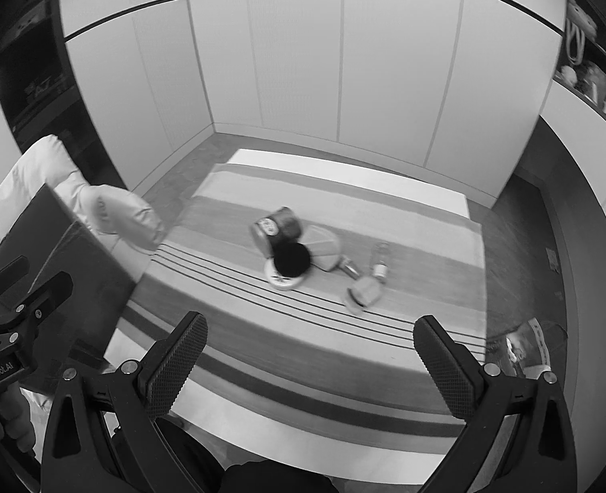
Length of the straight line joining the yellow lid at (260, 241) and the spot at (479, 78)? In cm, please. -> 103.4cm
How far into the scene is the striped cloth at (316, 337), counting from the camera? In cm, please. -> 30.8cm
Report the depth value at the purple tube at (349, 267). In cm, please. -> 35.1cm
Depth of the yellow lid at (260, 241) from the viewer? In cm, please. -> 35.3cm
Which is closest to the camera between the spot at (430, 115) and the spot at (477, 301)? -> The spot at (477, 301)
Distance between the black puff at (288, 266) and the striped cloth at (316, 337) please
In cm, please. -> 10.3cm
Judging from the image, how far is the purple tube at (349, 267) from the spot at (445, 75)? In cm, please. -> 93.7cm
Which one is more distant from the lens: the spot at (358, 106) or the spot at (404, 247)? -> The spot at (358, 106)
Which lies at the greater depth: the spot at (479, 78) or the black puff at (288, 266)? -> The spot at (479, 78)
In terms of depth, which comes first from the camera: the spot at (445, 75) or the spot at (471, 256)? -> The spot at (471, 256)
